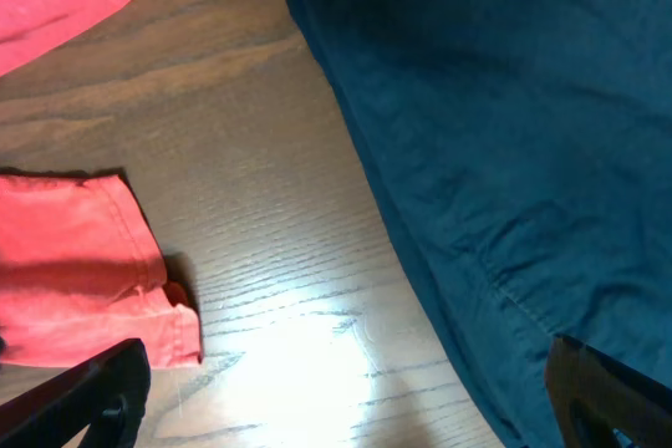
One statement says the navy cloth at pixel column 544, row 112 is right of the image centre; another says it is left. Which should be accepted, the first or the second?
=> the first
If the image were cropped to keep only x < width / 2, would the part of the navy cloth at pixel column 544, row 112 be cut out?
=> yes
